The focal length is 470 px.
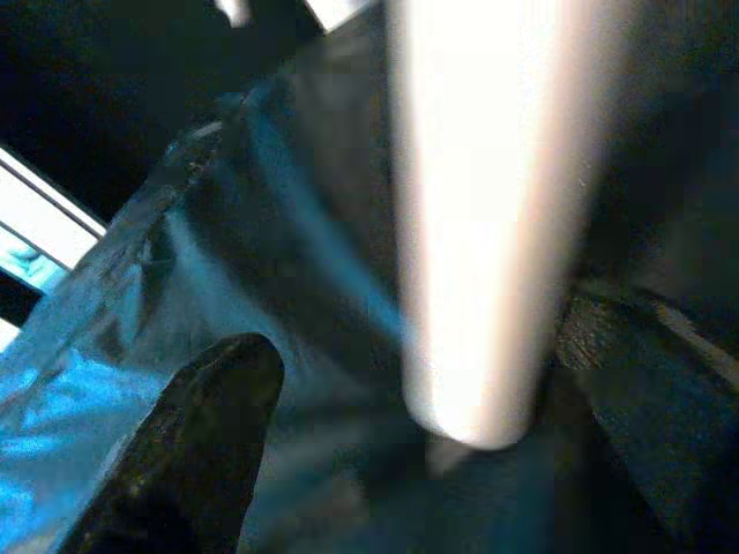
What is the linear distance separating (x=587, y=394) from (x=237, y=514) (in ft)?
0.209

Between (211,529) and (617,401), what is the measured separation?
6.8 centimetres

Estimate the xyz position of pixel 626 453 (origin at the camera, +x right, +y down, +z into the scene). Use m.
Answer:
(0.041, 0.029, 0.074)

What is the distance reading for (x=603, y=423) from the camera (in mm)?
79

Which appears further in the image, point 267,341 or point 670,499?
point 267,341

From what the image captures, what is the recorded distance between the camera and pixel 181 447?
0.063 meters

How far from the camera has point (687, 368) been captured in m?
0.071

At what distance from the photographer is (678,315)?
7.7 cm

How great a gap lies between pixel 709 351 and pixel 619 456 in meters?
0.021

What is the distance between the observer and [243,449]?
3.11 inches

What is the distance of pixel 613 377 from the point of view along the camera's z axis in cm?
8.1

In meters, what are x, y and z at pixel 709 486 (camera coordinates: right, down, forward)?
(0.047, 0.030, 0.065)

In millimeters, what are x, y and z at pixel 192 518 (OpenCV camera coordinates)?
(-25, 34, 64)

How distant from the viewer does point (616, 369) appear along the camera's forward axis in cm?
8.1

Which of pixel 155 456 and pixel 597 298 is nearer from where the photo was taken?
pixel 155 456

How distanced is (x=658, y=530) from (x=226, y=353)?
7.0 cm

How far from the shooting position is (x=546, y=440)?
89 millimetres

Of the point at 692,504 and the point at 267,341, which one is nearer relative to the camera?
the point at 692,504

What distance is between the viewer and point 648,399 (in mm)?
74

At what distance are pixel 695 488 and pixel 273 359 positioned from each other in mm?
72

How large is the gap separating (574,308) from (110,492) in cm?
8.0
